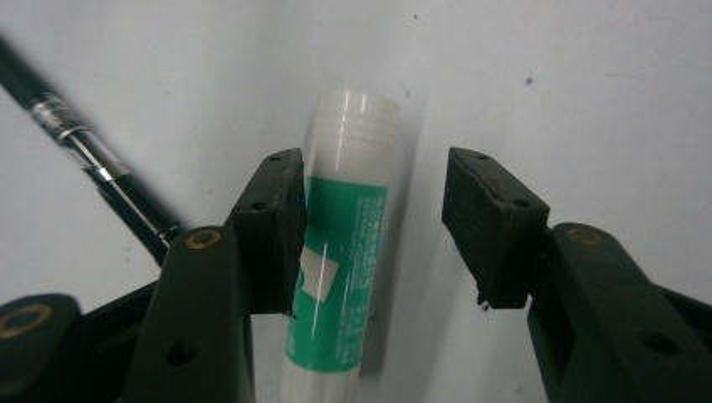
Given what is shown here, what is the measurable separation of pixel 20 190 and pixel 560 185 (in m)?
0.20

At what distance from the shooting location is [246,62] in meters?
0.13

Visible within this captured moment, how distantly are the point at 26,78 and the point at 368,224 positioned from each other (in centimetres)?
13.8

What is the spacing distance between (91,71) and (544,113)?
0.16m

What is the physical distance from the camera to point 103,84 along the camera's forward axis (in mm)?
137

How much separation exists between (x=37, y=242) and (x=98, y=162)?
0.05m

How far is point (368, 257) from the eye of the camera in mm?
109

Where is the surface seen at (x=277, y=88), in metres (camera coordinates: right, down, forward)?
(-0.028, -0.040, 0.128)

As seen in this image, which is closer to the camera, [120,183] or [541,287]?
[541,287]

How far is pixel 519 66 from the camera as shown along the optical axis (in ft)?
0.39

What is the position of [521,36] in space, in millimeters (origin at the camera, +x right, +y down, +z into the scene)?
(53, -54, 117)

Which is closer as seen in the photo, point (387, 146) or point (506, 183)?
point (506, 183)

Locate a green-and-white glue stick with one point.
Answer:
(340,252)

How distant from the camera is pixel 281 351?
0.14 m

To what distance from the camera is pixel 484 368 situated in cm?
12.6

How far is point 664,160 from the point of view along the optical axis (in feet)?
0.37

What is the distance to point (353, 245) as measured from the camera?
0.10 meters
